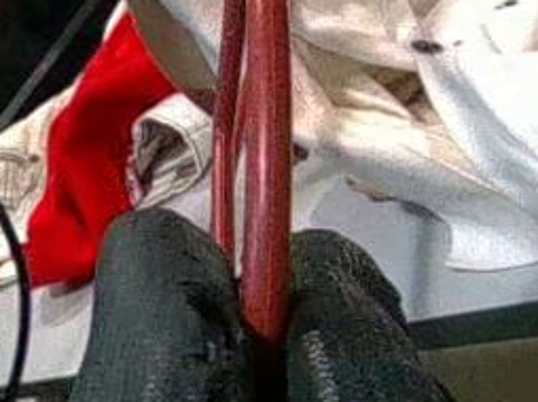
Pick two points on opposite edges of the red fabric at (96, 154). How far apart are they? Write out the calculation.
Real span: about 5.7 cm
Endpoints: (48, 135), (123, 165)
Span in the image = sqrt((123 - 48)^2 + (165 - 135)^2) = 81 px
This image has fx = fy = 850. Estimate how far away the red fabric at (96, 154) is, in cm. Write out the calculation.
Distance from the camera = focal length * real span / span in the image = 850 * 5.7 / 81 = 59.8 cm
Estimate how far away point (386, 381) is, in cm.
6.5
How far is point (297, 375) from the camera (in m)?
0.068
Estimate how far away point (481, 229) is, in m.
0.286
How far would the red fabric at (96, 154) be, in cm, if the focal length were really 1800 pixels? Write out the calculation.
Distance from the camera = focal length * real span / span in the image = 1800 * 5.7 / 81 = 126.7 cm
